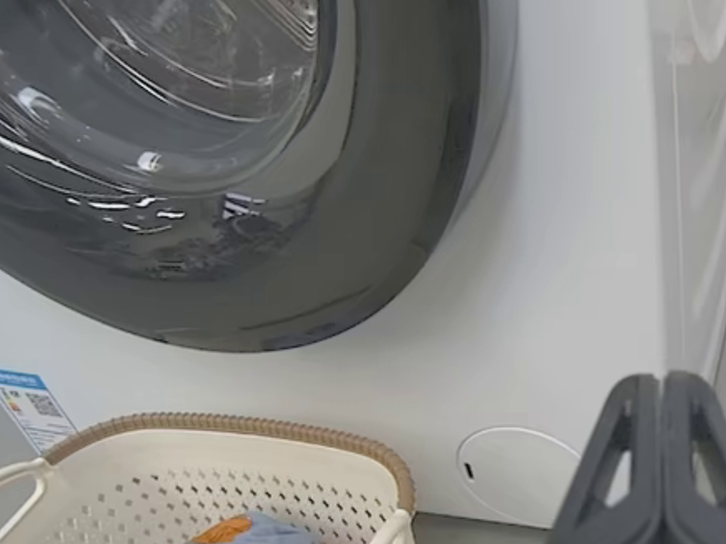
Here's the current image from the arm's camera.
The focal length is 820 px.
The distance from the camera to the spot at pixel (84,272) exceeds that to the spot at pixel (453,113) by 21.2 centimetres.
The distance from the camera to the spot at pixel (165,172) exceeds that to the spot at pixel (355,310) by 8.1 centimetres.
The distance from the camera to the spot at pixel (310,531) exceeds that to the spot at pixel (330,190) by 17.9 centimetres.
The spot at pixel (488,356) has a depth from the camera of 50.5 centimetres.
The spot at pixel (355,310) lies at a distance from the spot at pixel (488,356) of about 9.0 centimetres.
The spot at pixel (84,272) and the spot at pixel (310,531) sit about 23.1 centimetres from each other.
